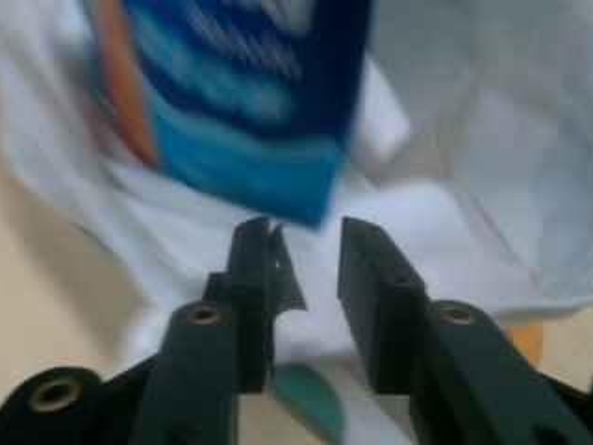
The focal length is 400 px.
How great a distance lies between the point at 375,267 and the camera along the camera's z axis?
0.080 m

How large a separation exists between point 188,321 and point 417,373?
4.1cm

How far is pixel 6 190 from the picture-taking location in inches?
8.25

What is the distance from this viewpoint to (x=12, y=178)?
0.700 feet

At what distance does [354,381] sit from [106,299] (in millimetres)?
124

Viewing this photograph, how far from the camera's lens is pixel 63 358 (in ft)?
0.567

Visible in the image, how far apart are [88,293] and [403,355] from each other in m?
0.165

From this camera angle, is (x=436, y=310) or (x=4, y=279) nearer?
(x=436, y=310)

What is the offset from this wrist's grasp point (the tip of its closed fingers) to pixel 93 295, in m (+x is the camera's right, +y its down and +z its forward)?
(-0.099, 0.029, 0.076)

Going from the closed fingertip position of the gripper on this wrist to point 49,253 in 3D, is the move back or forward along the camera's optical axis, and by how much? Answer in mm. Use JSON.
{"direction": "forward", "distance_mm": 83}

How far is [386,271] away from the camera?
78 mm

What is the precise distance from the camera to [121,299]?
0.190 meters

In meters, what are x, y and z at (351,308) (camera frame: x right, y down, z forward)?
(0.012, 0.020, 0.093)

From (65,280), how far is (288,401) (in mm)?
121

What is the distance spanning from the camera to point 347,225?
3.94 inches

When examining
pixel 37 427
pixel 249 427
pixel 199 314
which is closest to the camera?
pixel 37 427

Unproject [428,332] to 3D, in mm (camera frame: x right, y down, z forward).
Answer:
(22, 18, 68)

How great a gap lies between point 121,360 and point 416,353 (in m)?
0.147

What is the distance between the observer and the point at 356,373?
0.627 feet

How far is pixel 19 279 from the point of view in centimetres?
18.7

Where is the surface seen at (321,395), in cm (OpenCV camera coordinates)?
(1.1, 7.9, 18.4)

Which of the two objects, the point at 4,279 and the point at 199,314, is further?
the point at 4,279

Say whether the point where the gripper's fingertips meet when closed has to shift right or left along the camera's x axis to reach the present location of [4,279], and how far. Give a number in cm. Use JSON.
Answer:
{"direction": "left", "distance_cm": 14.3}

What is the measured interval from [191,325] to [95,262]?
157mm

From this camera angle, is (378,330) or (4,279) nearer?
(378,330)

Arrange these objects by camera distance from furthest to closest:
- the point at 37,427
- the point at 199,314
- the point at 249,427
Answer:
the point at 249,427 > the point at 199,314 > the point at 37,427

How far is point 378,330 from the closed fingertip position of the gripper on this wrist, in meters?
0.042
